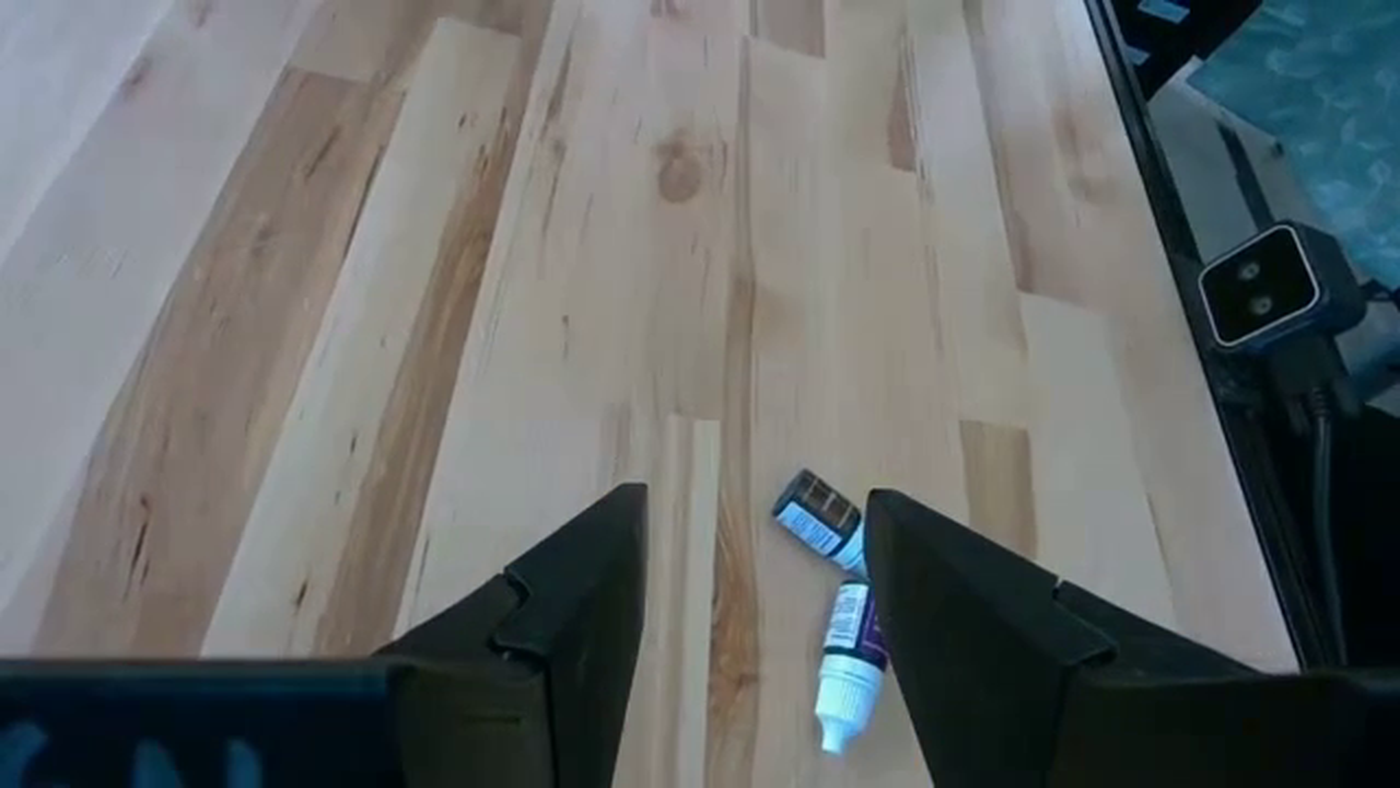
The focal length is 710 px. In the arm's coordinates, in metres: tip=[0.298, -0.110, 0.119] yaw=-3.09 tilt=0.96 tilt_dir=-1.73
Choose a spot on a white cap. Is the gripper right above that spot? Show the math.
White cap: pixel (847, 690)
Going straight down, the gripper lands at: (626, 677)
Error right in the image ~ 0.062 m
Error up in the image ~ -0.003 m
Image right, in the arm's axes = (cos(yaw), sin(yaw)) = (cos(-3.09), sin(-3.09)) = (-0.999, -0.052)
Image up, in the arm's axes = (-sin(yaw), cos(yaw)) = (0.052, -0.999)
Move = error right * image right + error up * image up = 0.062 * (-0.999, -0.052) + (-0.003) * (0.052, -0.999) = (-0.062, 0.000) m
New position = tip + move = (0.298, -0.110) + (-0.062, 0.000) = (0.236, -0.110) m
Distance to move = sqrt((-0.062)**2 + 0.000**2) = 0.062 m
Lined up (within 0.02 m)? 0.062 >= 0.02, so no
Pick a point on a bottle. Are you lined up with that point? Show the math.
Bottle: pixel (854, 649)
Going straight down, the gripper lands at: (626, 677)
Error right in the image ~ 0.063 m
Error up in the image ~ 0.008 m
Image right, in the arm's axes = (cos(yaw), sin(yaw)) = (cos(-3.09), sin(-3.09)) = (-0.999, -0.052)
Image up, in the arm's axes = (-sin(yaw), cos(yaw)) = (0.052, -0.999)
Move = error right * image right + error up * image up = 0.063 * (-0.999, -0.052) + 0.008 * (0.052, -0.999) = (-0.063, -0.011) m
New position = tip + move = (0.298, -0.110) + (-0.063, -0.011) = (0.235, -0.121) m
Distance to move = sqrt((-0.063)**2 + (-0.011)**2) = 0.064 m
Lined up (within 0.02 m)? 0.064 >= 0.02, so no
